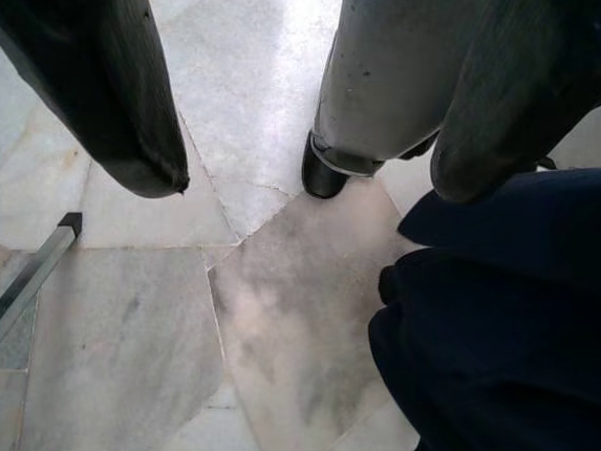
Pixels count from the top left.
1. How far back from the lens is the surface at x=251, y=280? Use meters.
0.603 meters
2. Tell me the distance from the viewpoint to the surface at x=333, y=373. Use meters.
0.598 meters
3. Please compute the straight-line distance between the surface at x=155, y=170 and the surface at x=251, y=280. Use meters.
0.530 meters
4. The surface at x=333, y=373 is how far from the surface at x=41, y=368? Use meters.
0.409 meters
